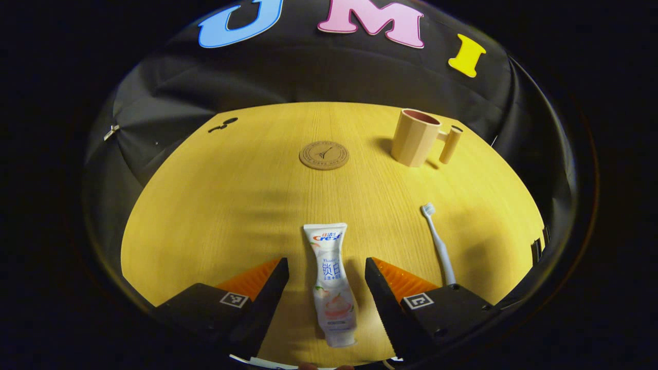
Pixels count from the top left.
1. Does point (x=369, y=250) sit beyond the 96 mm mark from the camera?
A: No
B: Yes
B
2. What's the 3D distance point (x=445, y=203) to point (x=369, y=250)?
A: 171 mm
B: 103 mm
A
3. What's the distance to point (x=449, y=218) from the camera position?
A: 408 mm
B: 210 mm
C: 108 mm
B
4. Depth reading at point (x=204, y=274)?
A: 136 mm
B: 69 mm
A
5. Depth-wise, which is further back, point (x=287, y=75) or point (x=233, y=177)?
A: point (x=287, y=75)
B: point (x=233, y=177)
A
6. Depth estimate for point (x=448, y=178), please.
A: 617 mm
B: 413 mm
C: 276 mm
D: 921 mm
C
